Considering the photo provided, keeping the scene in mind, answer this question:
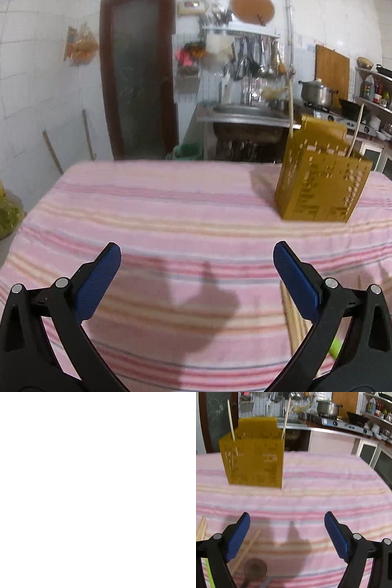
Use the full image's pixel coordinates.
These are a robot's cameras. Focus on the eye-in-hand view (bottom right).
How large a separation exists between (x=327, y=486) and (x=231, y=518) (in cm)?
25.6

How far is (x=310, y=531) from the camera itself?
8.46 inches

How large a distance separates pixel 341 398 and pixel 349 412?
1.076 feet

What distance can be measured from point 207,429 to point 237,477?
1650 millimetres

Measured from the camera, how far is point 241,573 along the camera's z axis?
5.48 inches

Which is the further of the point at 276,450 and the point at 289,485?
the point at 289,485

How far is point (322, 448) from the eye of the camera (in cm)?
111.3

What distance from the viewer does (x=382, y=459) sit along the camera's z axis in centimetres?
108.5

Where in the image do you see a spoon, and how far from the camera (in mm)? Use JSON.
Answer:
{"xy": [255, 567], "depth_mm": 153}

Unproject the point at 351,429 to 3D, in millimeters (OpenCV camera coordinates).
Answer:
(628, -622, 1009)

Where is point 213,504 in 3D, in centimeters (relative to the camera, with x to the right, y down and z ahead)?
(-19.1, 3.8, 22.9)

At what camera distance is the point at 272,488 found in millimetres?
297

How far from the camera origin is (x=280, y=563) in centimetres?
16.4

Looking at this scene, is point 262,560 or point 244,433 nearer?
point 262,560

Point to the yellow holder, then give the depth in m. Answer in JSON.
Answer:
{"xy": [254, 463], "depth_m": 0.250}

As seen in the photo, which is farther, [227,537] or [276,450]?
[276,450]

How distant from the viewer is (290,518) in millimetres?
233

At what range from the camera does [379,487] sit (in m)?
0.328

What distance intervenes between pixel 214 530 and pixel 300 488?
0.228 metres
